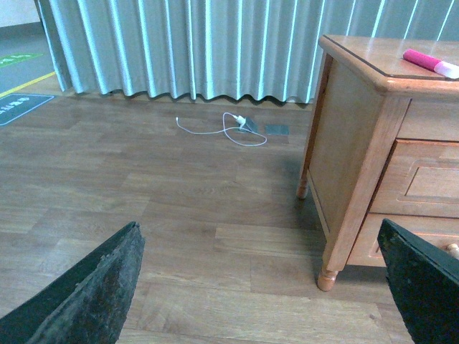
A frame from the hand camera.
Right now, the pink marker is 44.2 centimetres from the gripper tips.
